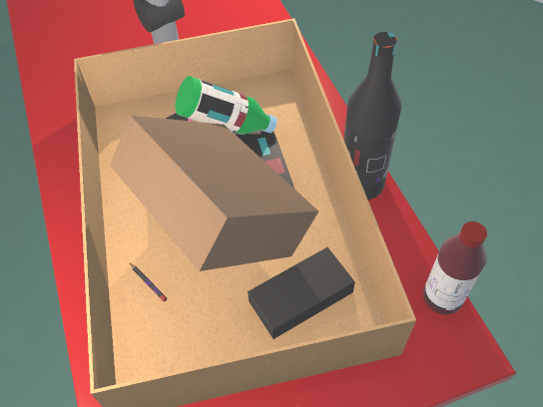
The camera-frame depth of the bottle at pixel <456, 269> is seventy-five centimetres.
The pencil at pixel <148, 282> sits eighty-eight centimetres from the camera.
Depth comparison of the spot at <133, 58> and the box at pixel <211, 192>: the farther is the spot at <133, 58>.
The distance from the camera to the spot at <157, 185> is seventy-seven centimetres.
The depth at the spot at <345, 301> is eighty-six centimetres.
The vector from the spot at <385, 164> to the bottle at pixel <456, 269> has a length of twenty-two centimetres.
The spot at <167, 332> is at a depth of eighty-four centimetres.
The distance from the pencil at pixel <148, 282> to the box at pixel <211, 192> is twenty-four centimetres.
